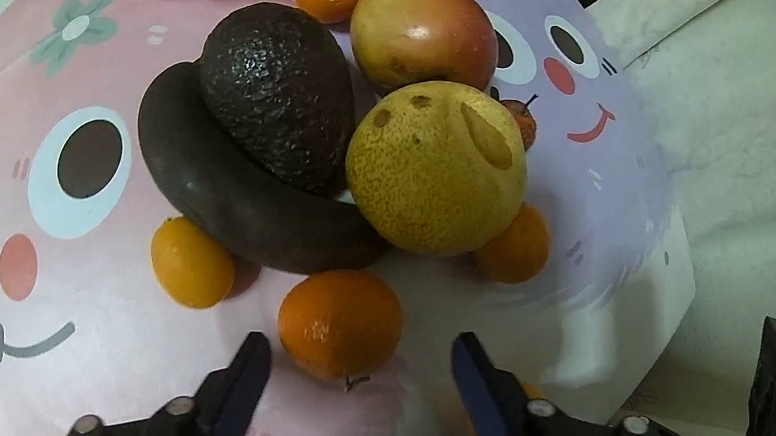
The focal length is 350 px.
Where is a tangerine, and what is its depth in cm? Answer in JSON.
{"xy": [339, 322], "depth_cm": 11.0}
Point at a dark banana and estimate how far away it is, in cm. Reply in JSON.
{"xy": [226, 196], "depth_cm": 11.0}
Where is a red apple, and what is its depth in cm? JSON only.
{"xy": [421, 37], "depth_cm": 11.3}
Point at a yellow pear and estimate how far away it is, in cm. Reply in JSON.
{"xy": [432, 168], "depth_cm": 9.8}
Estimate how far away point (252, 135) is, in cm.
11.4
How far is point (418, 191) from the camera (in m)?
0.101
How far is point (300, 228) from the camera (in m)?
0.119
